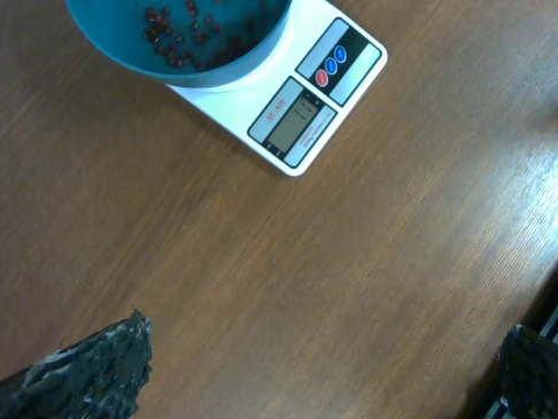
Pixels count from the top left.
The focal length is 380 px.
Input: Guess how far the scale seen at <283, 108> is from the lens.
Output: 34.5 centimetres.
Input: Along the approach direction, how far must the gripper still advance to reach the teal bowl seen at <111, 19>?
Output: 26.0 centimetres.
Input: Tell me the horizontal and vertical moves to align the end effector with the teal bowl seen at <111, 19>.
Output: Left by 17.5 centimetres, up by 7.7 centimetres.
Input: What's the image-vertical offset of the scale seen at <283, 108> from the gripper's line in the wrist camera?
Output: Up by 0.3 centimetres.
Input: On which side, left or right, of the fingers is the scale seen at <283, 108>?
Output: Left.
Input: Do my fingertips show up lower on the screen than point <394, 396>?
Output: No.
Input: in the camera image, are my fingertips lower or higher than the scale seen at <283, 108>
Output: Lower.
